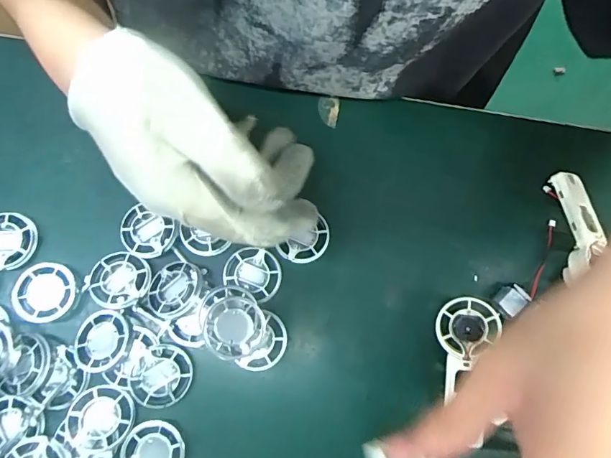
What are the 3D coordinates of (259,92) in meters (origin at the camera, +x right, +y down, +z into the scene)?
(-0.035, -0.102, 0.330)

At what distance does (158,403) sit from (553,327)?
0.757 feet

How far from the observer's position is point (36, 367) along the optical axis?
277 millimetres

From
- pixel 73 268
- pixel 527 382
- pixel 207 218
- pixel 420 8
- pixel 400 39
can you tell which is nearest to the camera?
pixel 527 382

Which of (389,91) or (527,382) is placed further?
(389,91)

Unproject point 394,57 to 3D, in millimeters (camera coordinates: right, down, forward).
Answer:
(57, -110, 283)

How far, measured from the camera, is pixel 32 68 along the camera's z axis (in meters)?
0.343

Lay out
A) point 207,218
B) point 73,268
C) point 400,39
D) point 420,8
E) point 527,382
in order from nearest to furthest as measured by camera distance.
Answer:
point 527,382 < point 207,218 < point 420,8 < point 400,39 < point 73,268

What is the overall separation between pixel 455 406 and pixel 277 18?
0.751 ft

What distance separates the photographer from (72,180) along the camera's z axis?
1.067 ft

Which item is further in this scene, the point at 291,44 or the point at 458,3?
the point at 291,44

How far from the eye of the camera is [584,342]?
0.517ft

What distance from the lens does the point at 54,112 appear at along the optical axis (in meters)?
0.335

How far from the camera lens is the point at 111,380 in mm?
285

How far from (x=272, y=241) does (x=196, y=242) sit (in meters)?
0.094

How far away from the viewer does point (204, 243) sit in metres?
0.305

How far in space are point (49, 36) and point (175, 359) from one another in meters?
0.201

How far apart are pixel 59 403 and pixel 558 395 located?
11.04 inches

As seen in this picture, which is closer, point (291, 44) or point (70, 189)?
point (291, 44)

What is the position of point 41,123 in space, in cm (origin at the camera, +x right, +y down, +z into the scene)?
(-20.1, -8.0, 33.5)

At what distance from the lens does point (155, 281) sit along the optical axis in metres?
0.297

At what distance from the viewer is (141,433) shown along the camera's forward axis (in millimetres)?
278

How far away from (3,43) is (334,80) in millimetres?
261
